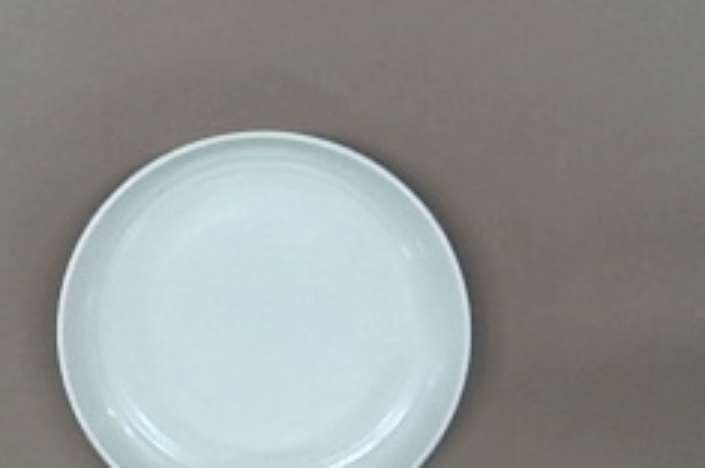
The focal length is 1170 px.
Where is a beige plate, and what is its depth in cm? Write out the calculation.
Pixel: (265, 328)
Opposite edges: (58, 334), (472, 334)
Size in pixels = 472 - 58 = 414 px
Actual size ≈ 20.0 cm
Depth = focal length * actual size / size in pixels = 1170 * 20.0 / 414 = 56.5 cm
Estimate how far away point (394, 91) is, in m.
0.56
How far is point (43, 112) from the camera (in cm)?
56.9
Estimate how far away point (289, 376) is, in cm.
57.9
